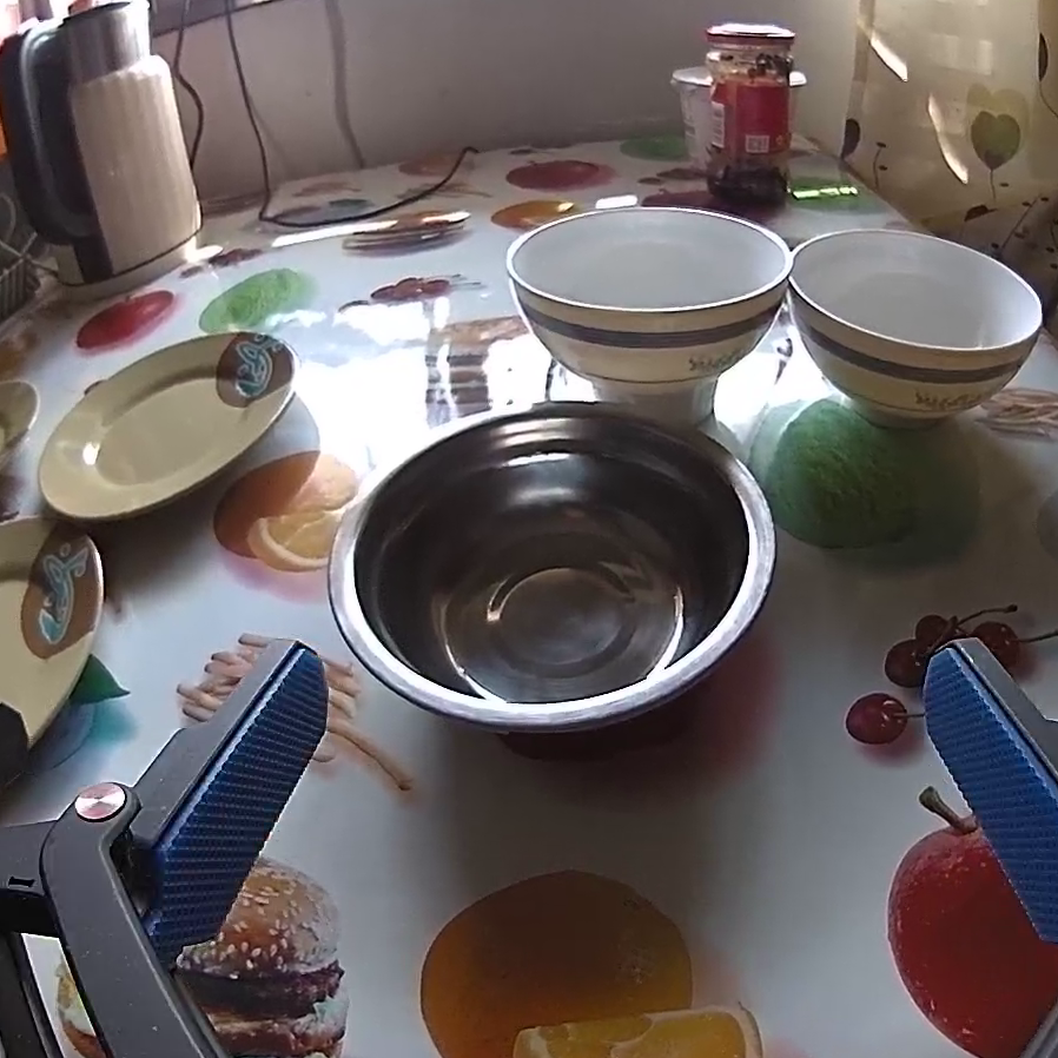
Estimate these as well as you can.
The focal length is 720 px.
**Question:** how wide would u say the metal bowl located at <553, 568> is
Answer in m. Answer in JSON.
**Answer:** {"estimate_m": 0.126}

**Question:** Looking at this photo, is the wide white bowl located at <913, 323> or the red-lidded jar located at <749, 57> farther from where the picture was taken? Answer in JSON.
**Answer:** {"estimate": "red-lidded jar"}

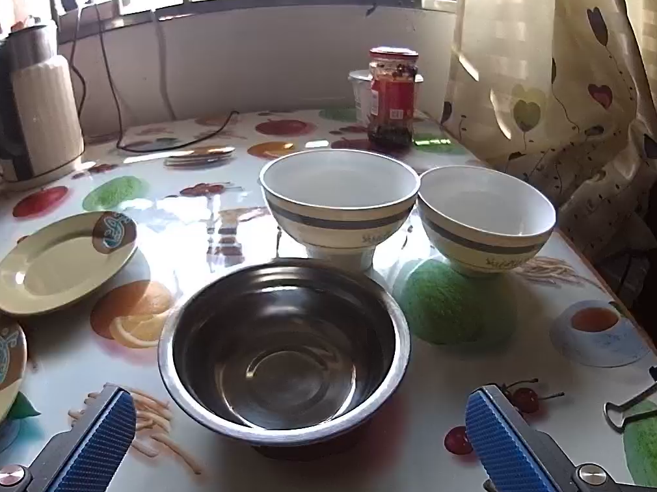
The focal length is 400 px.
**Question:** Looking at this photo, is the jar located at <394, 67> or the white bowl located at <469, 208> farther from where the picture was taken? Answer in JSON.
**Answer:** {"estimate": "jar"}

